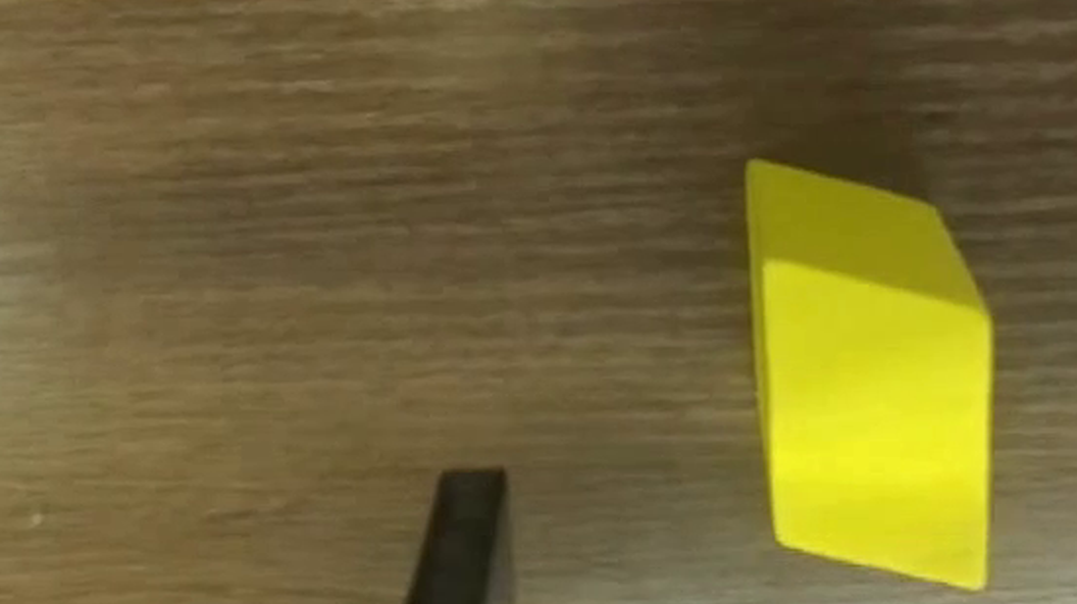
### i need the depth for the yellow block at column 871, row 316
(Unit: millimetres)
168 mm.

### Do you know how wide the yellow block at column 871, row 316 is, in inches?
roughly 1.1 in

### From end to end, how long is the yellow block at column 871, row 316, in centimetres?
5.2 cm, roughly.

